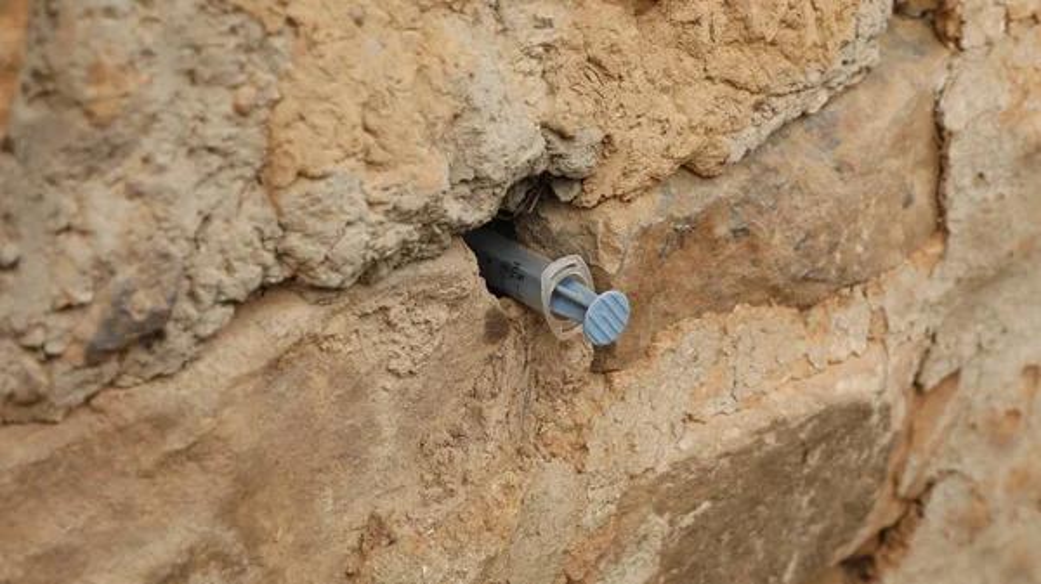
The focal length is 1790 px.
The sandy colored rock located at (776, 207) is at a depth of 703 millimeters.
